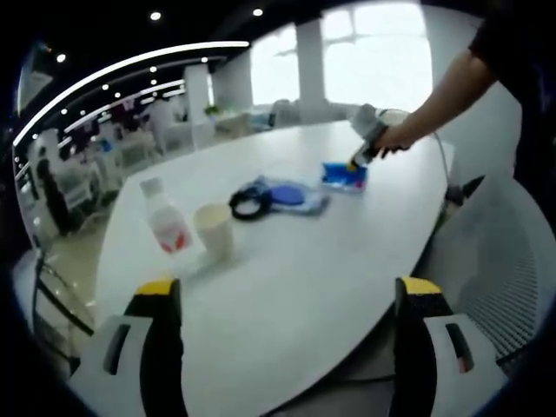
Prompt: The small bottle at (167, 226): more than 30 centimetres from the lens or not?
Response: Nope.

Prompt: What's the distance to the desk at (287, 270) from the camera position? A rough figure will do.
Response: Roughly 28 centimetres.

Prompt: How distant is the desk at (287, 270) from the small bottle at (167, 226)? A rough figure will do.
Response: Roughly 19 centimetres.

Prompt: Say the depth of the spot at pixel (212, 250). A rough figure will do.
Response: Roughly 29 centimetres.

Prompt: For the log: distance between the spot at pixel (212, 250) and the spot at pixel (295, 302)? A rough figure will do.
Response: Roughly 16 centimetres.

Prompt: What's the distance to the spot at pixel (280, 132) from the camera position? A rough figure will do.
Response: Roughly 123 centimetres.

